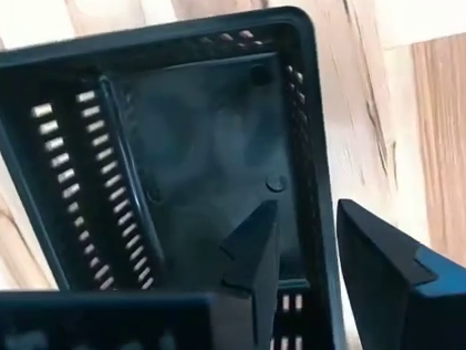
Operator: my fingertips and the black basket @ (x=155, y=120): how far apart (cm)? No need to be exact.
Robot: 10 cm
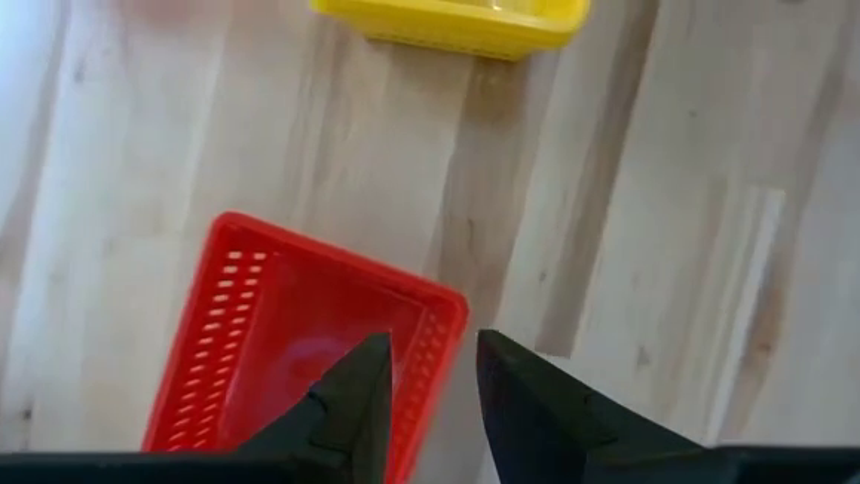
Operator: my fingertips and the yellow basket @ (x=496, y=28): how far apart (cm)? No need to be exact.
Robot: 15 cm
